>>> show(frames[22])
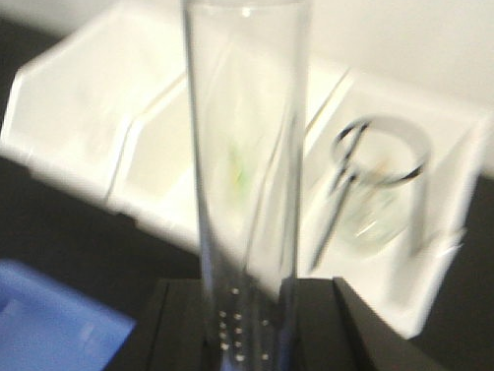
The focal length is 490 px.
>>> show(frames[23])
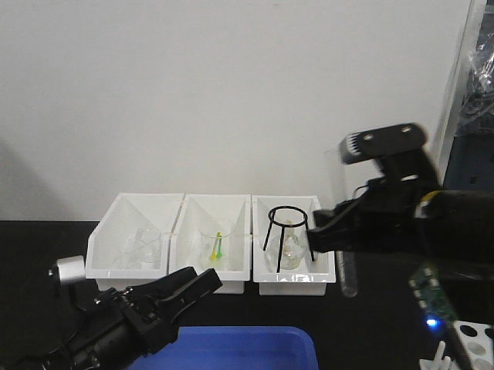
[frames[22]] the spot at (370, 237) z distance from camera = 47.9 cm
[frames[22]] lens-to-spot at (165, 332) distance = 9.2 cm
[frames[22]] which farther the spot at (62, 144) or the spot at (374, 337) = the spot at (62, 144)
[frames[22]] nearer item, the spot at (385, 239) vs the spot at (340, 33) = the spot at (385, 239)
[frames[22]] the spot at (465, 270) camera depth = 50.8 cm
